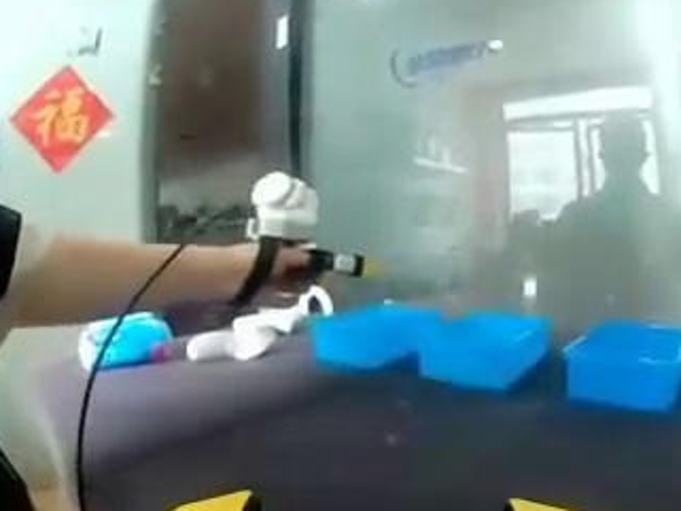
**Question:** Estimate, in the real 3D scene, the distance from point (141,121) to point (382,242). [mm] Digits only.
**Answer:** 1346

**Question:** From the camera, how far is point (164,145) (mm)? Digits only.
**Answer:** 1758

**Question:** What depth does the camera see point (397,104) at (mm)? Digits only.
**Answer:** 904

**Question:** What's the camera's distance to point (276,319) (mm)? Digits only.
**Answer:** 799

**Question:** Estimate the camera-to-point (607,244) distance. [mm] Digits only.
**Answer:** 629

